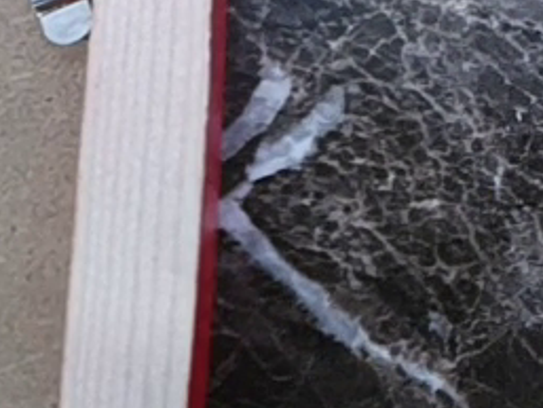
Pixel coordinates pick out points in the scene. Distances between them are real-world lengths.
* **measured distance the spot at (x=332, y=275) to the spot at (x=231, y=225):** 1.6 centimetres
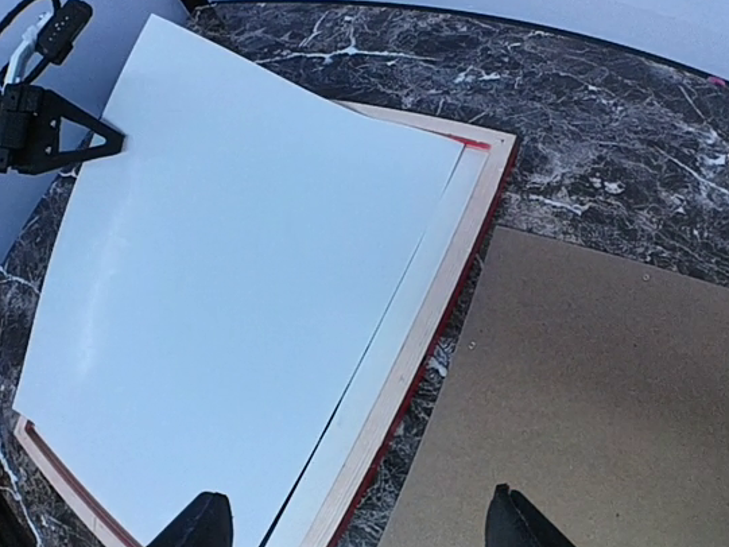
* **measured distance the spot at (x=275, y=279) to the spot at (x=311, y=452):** 13.3 centimetres
